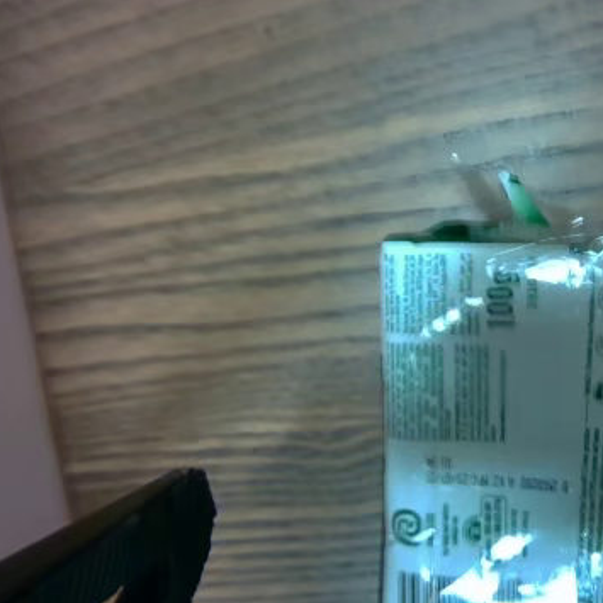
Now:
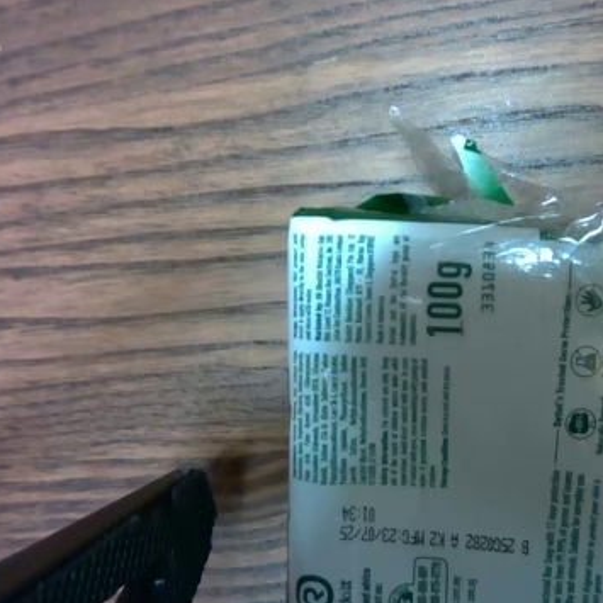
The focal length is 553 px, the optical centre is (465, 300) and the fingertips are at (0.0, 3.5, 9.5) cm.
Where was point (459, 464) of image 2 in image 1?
[514, 424]
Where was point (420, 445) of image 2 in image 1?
[484, 410]
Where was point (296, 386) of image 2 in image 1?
[389, 367]
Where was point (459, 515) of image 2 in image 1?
[515, 462]
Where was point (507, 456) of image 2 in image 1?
[549, 417]
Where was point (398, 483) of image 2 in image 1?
[468, 439]
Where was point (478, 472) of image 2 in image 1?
[529, 430]
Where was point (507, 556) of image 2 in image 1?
[551, 493]
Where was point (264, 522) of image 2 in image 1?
[357, 481]
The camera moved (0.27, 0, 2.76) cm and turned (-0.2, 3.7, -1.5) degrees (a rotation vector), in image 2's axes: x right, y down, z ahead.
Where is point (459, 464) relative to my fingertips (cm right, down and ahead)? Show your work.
In image 1: (514, 424)
Lens distortion: small
Corrected for the turn = (514, 424) rotated by (0.2, -3.7, 1.5) degrees = (475, 422)
Parallax in y = 422 - 464 = -42 px
Pixels from centre = 422 - 300 = 122 px
Depth = (focal length · move down - pixels from centre · move ahead) / parallax = (553 · 0 - 122 · 2.76) / (-42) = (0 - 336.72) / (-42) = -336.72 / (-42) = 8.0 cm
Right of the camera = (x - centre x) · depth / focal length = (459 - 465) · 8.0 / 553 = -0.1 cm
Down from the camera = (y - centre y) · depth / focal length = (464 - 300) · 8.0 / 553 = 2.4 cm
Offset = (right, down, depth) - fingertips = (-0.1, 2.4, 8.0) - (0.0, 3.5, 9.5) = (-0.1, -1.1, -1.5) cm
Would the fingertips close on that exact spot? maybe
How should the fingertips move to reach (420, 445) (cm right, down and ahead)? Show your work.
In image 1: (484, 410)
Lens distortion: small
Corrected for the turn = (484, 410) rotated by (0.2, -3.7, 1.5) degrees = (445, 408)
Parallax in y = 408 - 445 = -37 px
Pixels from centre = 408 - 300 = 108 px
Depth = (focal length · move down - pixels from centre · move ahead) / parallax = (553 · 0 - 108 · 2.76) / (-37) = (0 - 298.08) / (-37) = -298.08 / (-37) = 8.1 cm
Right of the camera = (x - centre x) · depth / focal length = (420 - 465) · 8.1 / 553 = -0.7 cm
Down from the camera = (y - centre y) · depth / focal length = (445 - 300) · 8.1 / 553 = 2.1 cm
Offset = (right, down, depth) - fingertips = (-0.7, 2.1, 8.1) - (0.0, 3.5, 9.5) = (-0.7, -1.4, -1.4) cm
Would the fingertips close on that exact spot? no
